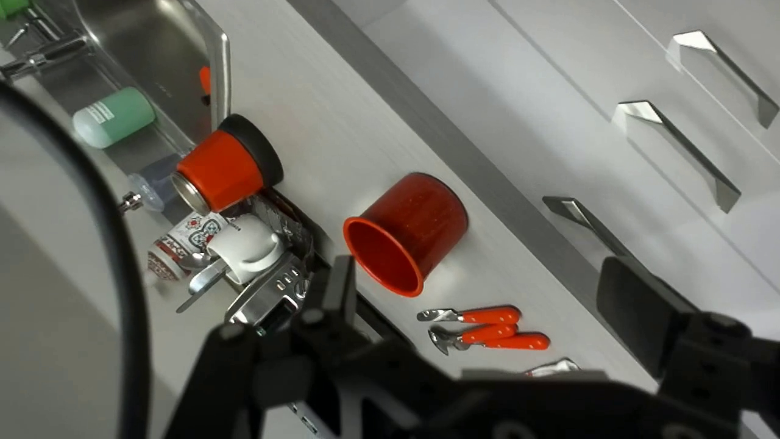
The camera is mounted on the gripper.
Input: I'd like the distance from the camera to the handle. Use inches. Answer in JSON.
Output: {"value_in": 17.1}
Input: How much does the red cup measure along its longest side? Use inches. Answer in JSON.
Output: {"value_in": 4.5}
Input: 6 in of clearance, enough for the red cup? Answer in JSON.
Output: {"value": true}
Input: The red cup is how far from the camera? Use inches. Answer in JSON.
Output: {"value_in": 14.9}
